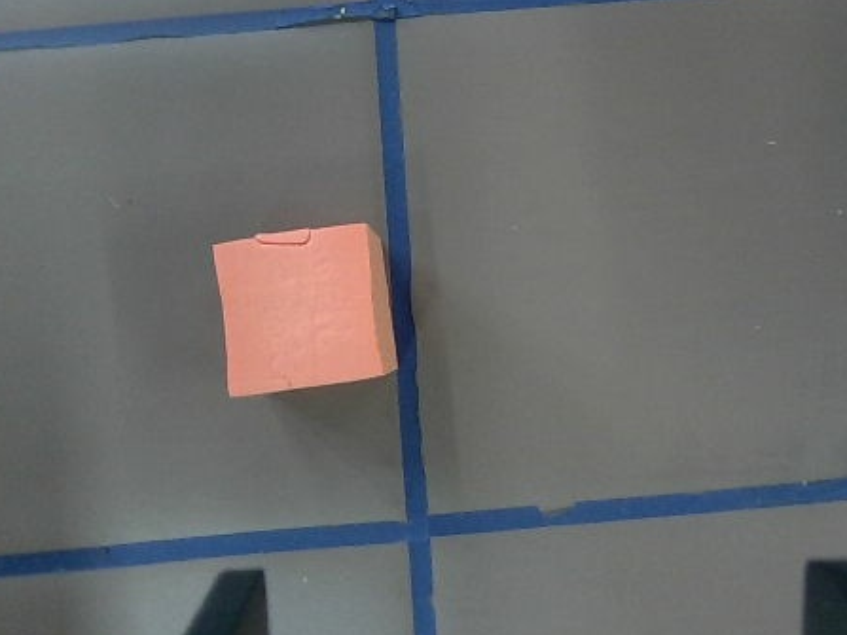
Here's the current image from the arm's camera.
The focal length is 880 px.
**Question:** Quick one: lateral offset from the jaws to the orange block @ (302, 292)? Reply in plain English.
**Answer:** Just about 0.076 m to the left.

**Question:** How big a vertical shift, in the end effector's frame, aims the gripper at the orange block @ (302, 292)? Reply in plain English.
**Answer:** Jog 0.030 m up.

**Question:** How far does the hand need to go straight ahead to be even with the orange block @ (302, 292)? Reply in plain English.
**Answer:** 0.182 m or so.

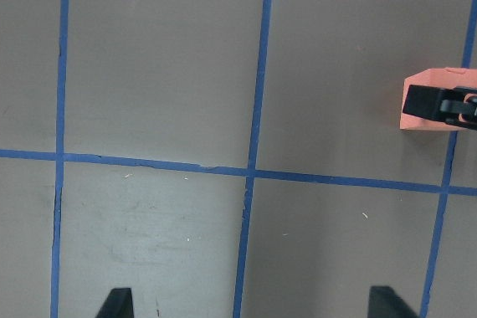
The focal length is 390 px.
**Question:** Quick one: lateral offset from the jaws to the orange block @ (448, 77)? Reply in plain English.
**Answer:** Just about 0.218 m to the right.

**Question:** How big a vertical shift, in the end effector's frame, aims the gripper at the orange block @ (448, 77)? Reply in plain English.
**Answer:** Jog 0.112 m up.

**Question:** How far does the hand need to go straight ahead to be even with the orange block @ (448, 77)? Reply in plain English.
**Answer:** 0.282 m or so.

